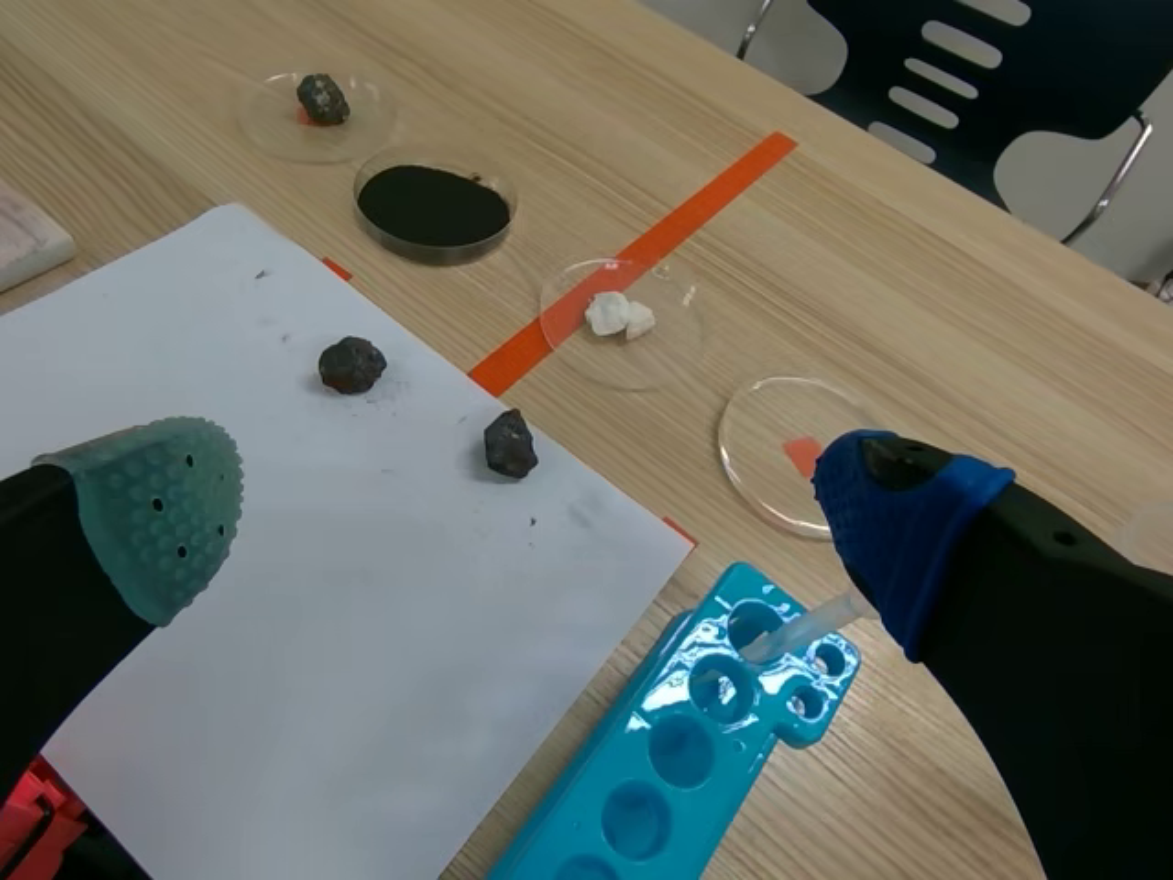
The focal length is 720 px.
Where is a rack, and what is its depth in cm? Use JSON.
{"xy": [706, 734], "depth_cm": 20.1}
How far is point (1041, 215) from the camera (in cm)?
138.8
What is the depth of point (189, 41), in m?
0.448
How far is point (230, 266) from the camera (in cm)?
35.3
